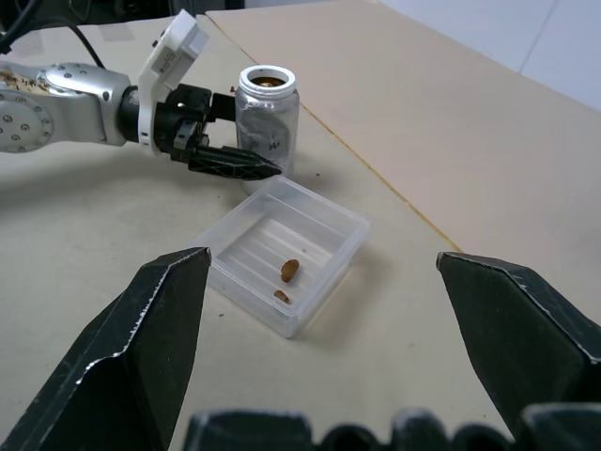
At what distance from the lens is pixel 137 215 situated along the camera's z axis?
318mm

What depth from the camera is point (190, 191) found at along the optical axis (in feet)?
1.13

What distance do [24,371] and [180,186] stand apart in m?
0.19

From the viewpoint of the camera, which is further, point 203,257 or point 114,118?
point 114,118

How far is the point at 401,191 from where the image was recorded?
366 millimetres

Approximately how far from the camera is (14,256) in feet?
0.91

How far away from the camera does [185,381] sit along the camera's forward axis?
82 millimetres

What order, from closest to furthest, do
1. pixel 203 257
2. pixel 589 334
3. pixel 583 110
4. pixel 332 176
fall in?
1. pixel 589 334
2. pixel 203 257
3. pixel 332 176
4. pixel 583 110

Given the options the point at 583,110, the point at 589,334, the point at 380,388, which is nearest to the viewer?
the point at 589,334

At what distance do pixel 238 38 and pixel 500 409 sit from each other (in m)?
0.66

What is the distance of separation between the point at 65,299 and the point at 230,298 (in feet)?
0.38

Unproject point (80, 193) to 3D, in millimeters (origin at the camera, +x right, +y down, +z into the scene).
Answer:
(-194, -29, 333)

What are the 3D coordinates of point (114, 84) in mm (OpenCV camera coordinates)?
(-146, -114, 297)

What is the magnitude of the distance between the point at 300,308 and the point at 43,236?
0.22m

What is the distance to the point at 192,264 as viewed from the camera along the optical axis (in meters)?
0.09

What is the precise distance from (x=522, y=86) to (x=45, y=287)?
69.8cm

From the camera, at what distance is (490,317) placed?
7.9cm

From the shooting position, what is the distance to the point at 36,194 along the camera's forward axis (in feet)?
1.07

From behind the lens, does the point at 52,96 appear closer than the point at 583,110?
Yes

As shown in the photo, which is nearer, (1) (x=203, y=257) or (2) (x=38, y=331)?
(1) (x=203, y=257)

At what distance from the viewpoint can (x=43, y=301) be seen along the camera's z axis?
0.830ft

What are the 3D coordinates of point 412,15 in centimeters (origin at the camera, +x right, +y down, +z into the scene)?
(23.4, -41.7, 72.8)

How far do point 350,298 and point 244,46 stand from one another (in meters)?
0.48
